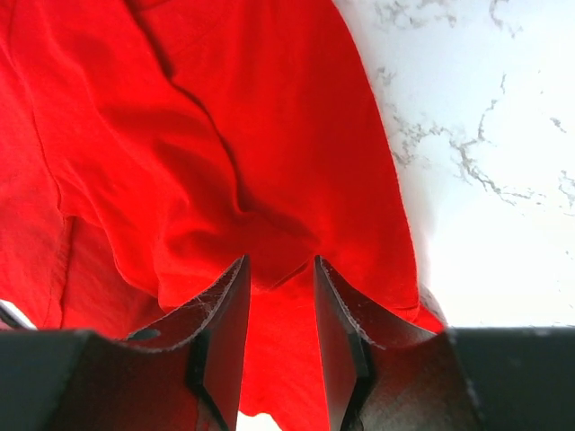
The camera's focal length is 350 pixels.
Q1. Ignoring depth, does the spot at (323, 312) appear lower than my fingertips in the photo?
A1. Yes.

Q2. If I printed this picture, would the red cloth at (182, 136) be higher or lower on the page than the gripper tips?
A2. Higher.

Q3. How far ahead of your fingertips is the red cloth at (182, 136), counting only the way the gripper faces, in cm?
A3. About 6.0 centimetres.

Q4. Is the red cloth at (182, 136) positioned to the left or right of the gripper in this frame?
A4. Left.

